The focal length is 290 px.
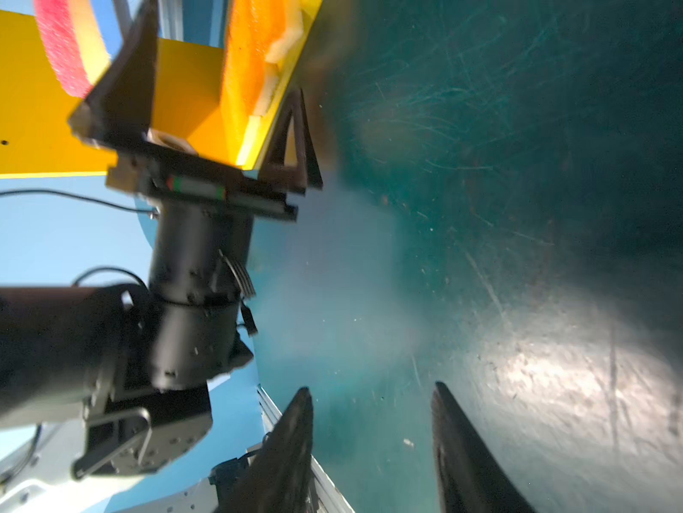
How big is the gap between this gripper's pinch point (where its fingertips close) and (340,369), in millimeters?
215

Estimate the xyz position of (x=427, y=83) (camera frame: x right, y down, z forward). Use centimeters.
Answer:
(4.5, -8.4, 13.9)

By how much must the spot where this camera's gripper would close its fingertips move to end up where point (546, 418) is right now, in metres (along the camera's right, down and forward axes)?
(0.079, 0.020, 0.021)

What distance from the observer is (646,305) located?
0.270 ft

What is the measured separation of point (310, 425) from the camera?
0.099 meters

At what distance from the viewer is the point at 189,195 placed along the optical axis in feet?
0.534

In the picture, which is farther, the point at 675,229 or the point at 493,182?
the point at 493,182

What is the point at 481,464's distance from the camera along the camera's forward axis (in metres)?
0.064

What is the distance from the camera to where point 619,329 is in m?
0.090

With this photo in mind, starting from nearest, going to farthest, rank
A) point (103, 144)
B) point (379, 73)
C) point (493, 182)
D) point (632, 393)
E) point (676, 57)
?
point (676, 57) < point (632, 393) < point (493, 182) < point (103, 144) < point (379, 73)

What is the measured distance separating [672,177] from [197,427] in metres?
0.260

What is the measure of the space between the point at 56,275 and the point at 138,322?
704 mm

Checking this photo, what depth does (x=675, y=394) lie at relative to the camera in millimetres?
81

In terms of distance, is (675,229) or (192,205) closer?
(675,229)

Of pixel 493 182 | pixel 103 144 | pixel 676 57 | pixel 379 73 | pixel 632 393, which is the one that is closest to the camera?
pixel 676 57

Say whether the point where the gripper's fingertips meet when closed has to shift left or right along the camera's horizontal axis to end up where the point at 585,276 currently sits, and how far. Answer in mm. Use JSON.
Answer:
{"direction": "right", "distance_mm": 79}

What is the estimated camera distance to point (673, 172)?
2.80 inches

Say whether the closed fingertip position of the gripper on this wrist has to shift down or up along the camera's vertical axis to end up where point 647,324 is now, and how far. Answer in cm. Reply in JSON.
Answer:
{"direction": "up", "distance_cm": 2.4}

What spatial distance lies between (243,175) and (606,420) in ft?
0.650

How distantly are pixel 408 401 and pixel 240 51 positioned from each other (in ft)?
1.176

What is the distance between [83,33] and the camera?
0.762 feet

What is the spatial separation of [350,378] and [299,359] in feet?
0.529

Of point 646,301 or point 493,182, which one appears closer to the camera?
point 646,301

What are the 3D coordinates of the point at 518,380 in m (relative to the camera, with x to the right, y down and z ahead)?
(0.080, 0.052, 0.126)

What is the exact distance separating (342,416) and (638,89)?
328 mm

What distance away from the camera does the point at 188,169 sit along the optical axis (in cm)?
15.6

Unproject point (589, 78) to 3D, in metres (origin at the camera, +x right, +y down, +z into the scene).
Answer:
(0.080, -0.054, 0.083)
